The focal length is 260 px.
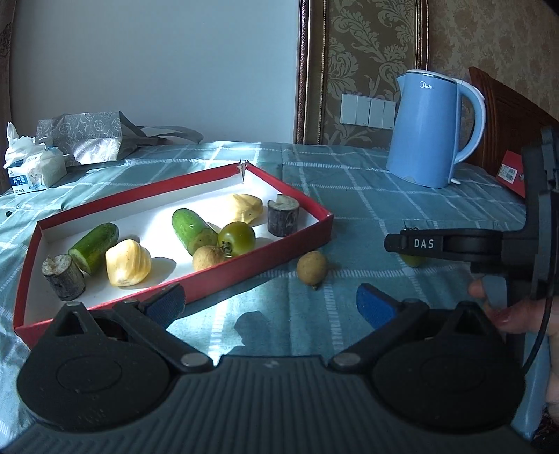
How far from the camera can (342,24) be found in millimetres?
548

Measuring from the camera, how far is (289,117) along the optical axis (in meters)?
0.695

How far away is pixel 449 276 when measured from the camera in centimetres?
22.6

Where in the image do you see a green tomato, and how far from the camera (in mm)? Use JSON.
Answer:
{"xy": [237, 236], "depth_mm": 235}

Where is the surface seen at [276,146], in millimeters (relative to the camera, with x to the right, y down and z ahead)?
(12, -186, 622)

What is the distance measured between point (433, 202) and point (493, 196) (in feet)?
0.790

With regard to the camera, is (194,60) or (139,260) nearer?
(139,260)

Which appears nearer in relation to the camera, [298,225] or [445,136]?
[298,225]

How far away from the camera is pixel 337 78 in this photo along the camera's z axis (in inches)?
24.80

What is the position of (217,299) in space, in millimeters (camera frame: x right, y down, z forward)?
(-44, 63, 203)

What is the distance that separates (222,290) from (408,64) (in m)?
0.797

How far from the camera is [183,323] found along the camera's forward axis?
0.590 feet

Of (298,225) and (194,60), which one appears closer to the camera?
(298,225)

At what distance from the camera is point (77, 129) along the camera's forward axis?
1.517ft

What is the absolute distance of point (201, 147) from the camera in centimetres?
60.4

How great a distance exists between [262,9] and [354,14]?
0.259 meters

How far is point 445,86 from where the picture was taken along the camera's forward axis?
14.14 inches

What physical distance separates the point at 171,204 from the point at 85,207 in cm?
11.9
